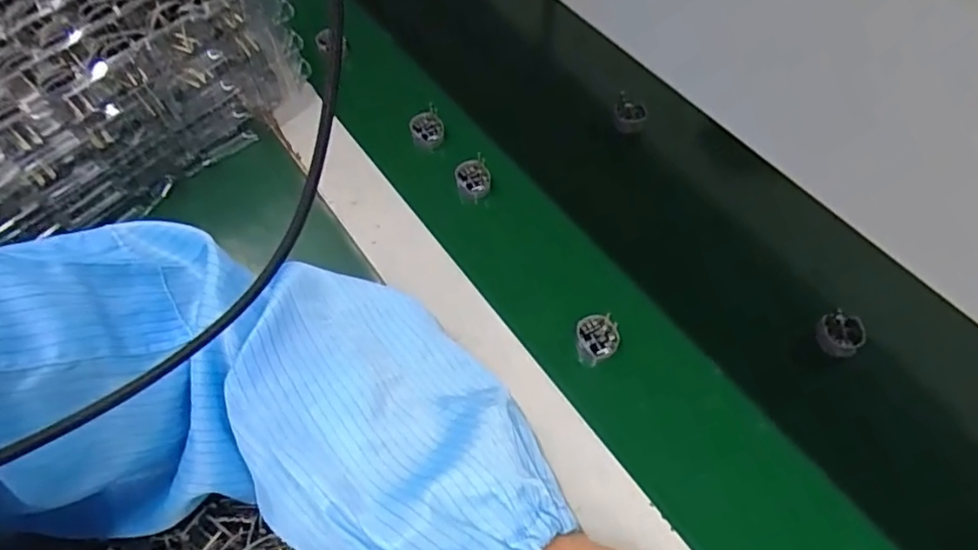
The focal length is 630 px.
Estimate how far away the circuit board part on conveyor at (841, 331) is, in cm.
40.7
